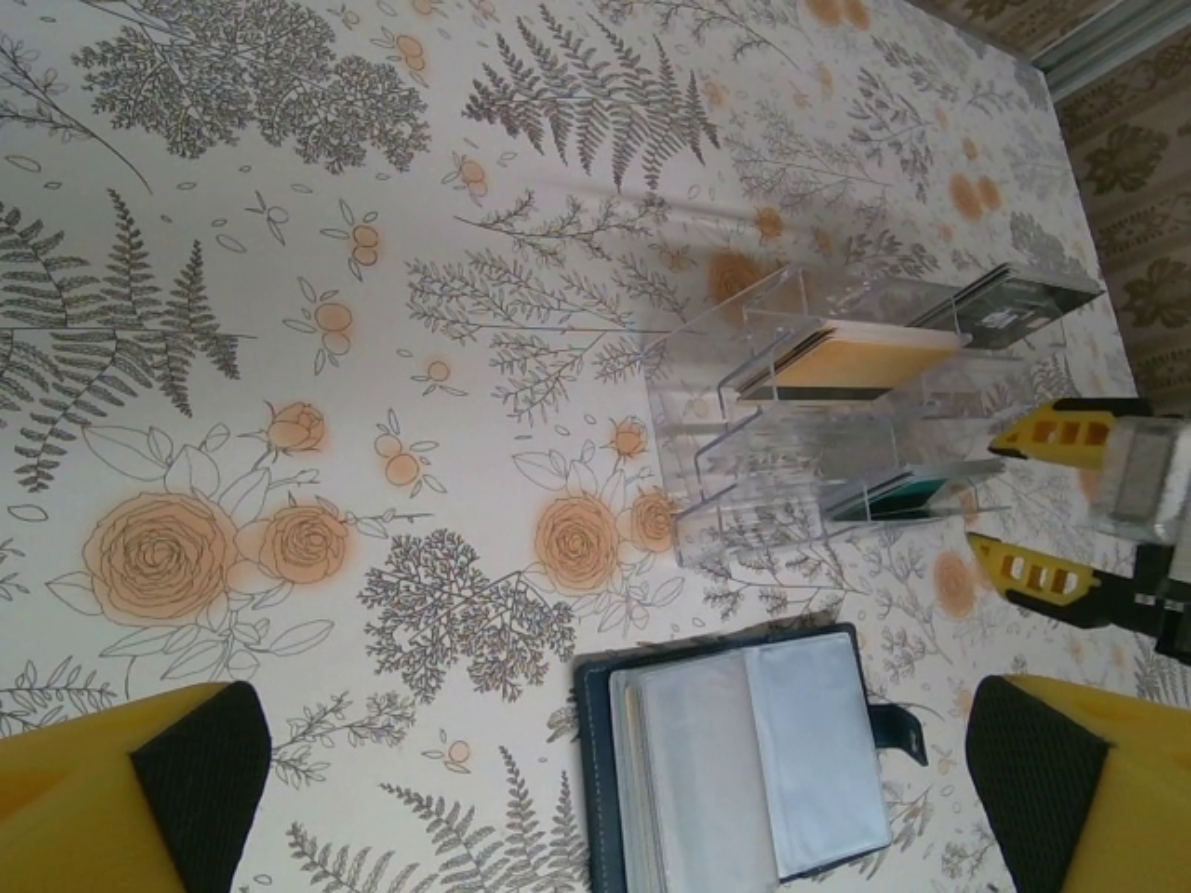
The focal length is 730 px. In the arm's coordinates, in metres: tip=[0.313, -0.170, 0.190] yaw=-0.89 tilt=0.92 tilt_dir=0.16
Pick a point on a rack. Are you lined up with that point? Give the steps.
Rack: pixel (836, 400)
Going straight down, the gripper lands at: (319, 696)
Error right in the picture ~ 0.199 m
Error up in the picture ~ 0.125 m
Picture right, in the arm's axes = (cos(yaw), sin(yaw)) = (cos(-0.89), sin(-0.89)) = (0.629, -0.777)
Picture up, in the arm's axes = (-sin(yaw), cos(yaw)) = (0.777, 0.629)
Move = error right * picture right + error up * picture up = 0.199 * (0.629, -0.777) + 0.125 * (0.777, 0.629) = (0.222, -0.076) m
Goal = tip + move = (0.313, -0.170) + (0.222, -0.076) = (0.535, -0.246) m
Length of the move = sqrt(0.222**2 + (-0.076)**2) = 0.235 m
Lined up (within 0.02 m)? 0.235 >= 0.02, so no
